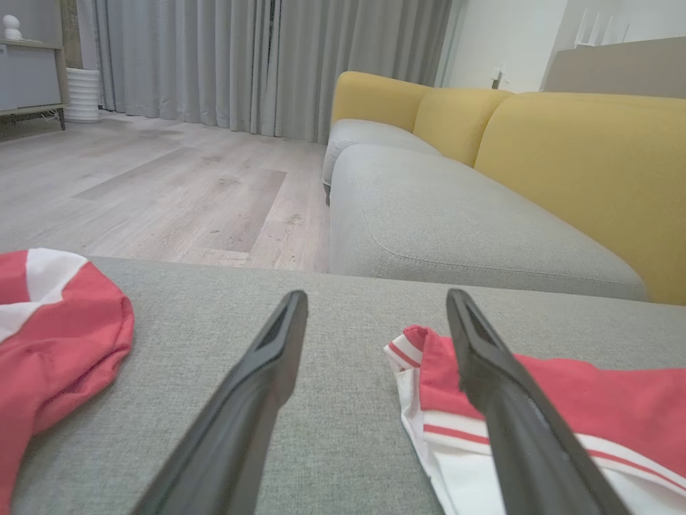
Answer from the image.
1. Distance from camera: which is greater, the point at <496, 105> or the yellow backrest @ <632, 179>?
the point at <496, 105>
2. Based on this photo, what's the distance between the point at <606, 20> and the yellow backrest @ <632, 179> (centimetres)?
126.6cm
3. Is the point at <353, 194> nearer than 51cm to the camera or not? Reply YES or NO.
NO
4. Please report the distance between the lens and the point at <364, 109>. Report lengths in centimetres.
259.2cm
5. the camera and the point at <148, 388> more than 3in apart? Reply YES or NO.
YES
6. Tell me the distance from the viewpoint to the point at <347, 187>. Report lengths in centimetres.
96.5cm
